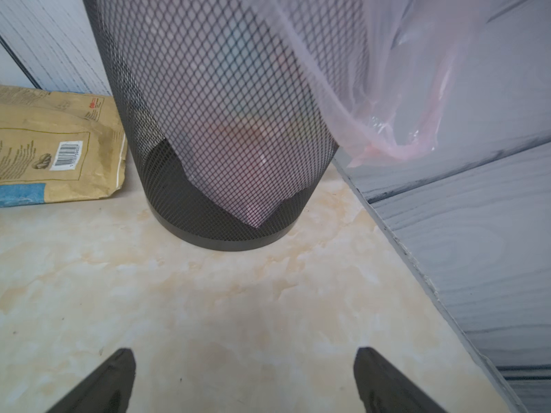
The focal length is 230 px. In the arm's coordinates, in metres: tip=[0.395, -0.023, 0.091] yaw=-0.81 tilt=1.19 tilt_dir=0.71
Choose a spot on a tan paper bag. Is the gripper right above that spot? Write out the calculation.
Tan paper bag: at (7, 143)
Going straight down, the gripper lands at: (229, 379)
Error right in the image ~ -0.228 m
Error up in the image ~ 0.169 m
Image right, in the arm's axes = (cos(yaw), sin(yaw)) = (cos(-0.81), sin(-0.81)) = (0.689, -0.724)
Image up, in the arm's axes = (-sin(yaw), cos(yaw)) = (0.724, 0.689)
Move = error right * image right + error up * image up = -0.228 * (0.689, -0.724) + 0.169 * (0.724, 0.689) = (-0.035, 0.282) m
Target = tip + move = (0.395, -0.023) + (-0.035, 0.282) = (0.360, 0.259) m
Distance to move = sqrt((-0.035)**2 + 0.282**2) = 0.284 m
Lined up (within 0.02 m)? 0.284 >= 0.02, so no
